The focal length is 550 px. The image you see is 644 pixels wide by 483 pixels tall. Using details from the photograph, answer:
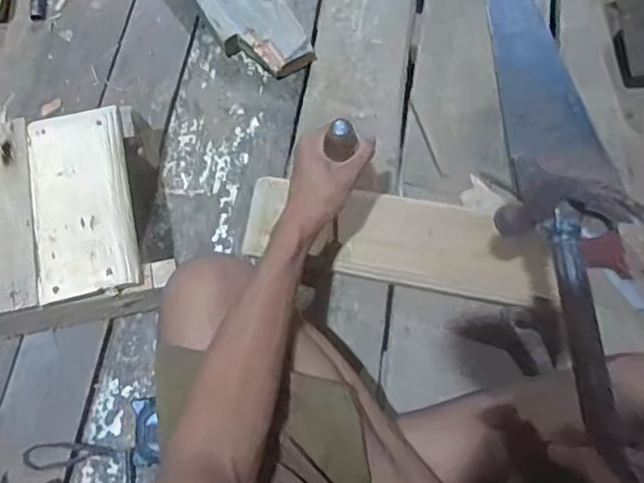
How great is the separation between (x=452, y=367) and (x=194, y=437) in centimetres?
37.7

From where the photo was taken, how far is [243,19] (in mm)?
720

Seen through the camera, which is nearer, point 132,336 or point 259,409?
point 259,409

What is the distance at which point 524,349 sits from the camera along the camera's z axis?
67.6 centimetres

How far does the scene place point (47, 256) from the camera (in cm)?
55.5

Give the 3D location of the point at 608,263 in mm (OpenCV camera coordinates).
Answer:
(331, 21, 713)

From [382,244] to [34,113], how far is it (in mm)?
515

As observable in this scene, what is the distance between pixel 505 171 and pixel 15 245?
60.1cm

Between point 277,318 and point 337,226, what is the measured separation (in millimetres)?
228

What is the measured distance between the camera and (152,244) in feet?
2.289

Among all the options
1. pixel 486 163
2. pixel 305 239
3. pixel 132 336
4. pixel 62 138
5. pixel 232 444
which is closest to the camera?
pixel 232 444

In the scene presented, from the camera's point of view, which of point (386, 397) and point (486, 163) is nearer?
point (386, 397)

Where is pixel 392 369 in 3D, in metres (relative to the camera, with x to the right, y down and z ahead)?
(0.079, 0.148, 0.693)

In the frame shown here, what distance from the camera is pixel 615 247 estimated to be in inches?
27.36

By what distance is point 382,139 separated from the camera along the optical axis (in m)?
0.761

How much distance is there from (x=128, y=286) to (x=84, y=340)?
0.146m

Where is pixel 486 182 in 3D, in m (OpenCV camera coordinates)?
(0.207, -0.080, 0.743)

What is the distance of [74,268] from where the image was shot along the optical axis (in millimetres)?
555

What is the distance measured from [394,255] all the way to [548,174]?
0.216 metres

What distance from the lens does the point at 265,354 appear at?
1.506 ft

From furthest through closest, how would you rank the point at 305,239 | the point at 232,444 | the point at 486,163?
1. the point at 486,163
2. the point at 305,239
3. the point at 232,444

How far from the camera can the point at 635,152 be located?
776 mm

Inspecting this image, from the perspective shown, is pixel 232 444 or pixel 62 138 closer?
pixel 232 444
